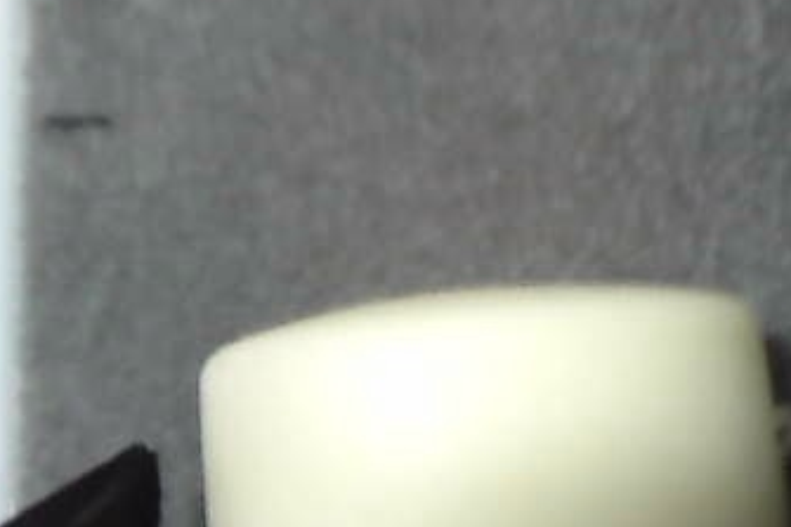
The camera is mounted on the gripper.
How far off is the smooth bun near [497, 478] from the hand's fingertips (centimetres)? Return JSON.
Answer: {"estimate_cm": 3.0}
